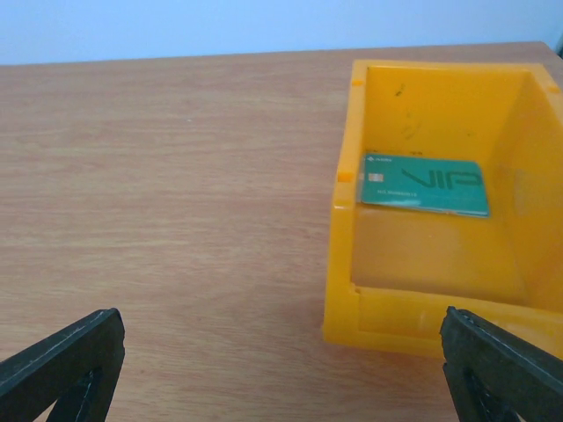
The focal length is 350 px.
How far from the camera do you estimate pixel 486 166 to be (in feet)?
0.860

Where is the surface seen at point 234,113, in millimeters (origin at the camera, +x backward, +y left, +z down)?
(-351, 45, -96)

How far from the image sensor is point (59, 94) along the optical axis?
412mm

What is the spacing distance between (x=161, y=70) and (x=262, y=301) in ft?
1.157

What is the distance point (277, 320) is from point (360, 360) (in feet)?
0.161

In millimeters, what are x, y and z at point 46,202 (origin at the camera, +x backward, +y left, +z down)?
(-280, 190, -5)

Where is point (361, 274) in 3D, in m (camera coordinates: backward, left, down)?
(-0.213, -0.051, 0.041)

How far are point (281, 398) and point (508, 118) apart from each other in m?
0.230

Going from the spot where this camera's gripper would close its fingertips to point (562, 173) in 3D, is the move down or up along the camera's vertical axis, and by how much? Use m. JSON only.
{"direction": "up", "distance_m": 0.051}

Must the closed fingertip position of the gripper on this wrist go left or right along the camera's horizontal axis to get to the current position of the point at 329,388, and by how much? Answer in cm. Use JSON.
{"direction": "right", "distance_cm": 2.4}

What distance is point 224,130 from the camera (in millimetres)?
332

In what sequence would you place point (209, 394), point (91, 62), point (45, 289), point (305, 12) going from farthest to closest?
point (91, 62) > point (305, 12) > point (45, 289) > point (209, 394)

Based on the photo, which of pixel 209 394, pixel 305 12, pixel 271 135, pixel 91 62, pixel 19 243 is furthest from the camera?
pixel 91 62

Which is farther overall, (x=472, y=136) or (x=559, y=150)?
(x=472, y=136)

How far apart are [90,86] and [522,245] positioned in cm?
46.7

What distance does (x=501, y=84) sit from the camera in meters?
0.225

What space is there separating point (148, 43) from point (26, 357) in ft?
1.546

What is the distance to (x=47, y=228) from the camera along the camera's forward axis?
260 millimetres

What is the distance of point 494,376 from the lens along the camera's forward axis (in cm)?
7.2

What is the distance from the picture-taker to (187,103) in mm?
374

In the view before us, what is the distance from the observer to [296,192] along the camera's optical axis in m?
0.266

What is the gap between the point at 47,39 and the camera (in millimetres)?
454

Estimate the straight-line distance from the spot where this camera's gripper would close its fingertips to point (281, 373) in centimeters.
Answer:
9.5

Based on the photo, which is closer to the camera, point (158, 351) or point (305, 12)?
point (158, 351)

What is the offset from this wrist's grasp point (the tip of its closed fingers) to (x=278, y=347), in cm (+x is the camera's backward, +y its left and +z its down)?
(-9.0, 0.1, 4.1)

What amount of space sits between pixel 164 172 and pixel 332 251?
0.193 metres

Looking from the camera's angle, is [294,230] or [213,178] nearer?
[294,230]
